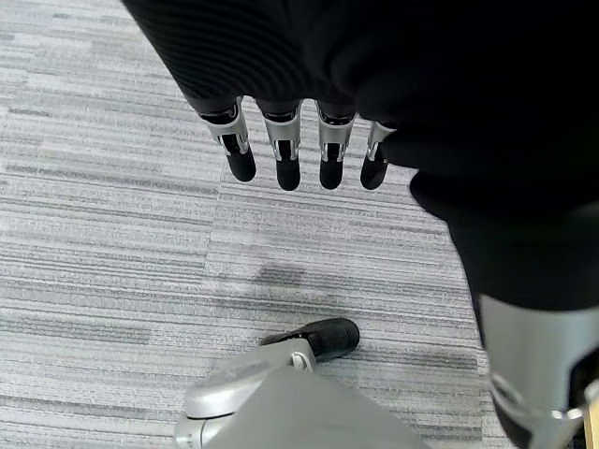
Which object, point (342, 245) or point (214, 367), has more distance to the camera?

point (342, 245)

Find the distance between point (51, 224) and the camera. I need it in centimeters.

53.5 cm

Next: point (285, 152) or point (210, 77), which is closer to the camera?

point (210, 77)

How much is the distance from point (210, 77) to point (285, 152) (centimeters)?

8.9 cm

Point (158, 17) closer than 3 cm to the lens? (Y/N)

N

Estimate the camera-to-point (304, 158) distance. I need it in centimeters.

63.8 cm

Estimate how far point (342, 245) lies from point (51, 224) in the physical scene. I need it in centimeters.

54.5 cm

